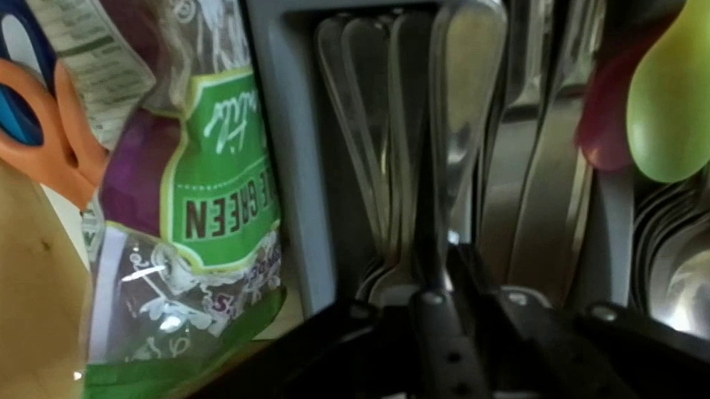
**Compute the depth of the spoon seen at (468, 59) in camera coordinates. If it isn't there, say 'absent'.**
0.149 m, roughly.

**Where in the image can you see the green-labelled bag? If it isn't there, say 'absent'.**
(220, 179)

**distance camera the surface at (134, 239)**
About 0.161 m.

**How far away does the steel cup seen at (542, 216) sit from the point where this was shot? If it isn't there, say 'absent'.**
absent

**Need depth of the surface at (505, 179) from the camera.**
0.212 m.

